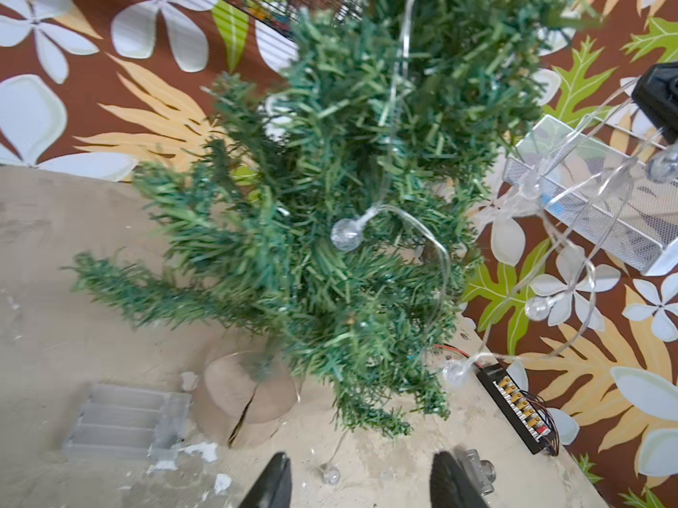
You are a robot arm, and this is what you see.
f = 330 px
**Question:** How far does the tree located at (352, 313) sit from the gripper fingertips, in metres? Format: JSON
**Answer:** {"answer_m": 0.066}

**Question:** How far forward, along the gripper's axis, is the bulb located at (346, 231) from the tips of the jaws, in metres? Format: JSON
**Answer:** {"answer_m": 0.109}

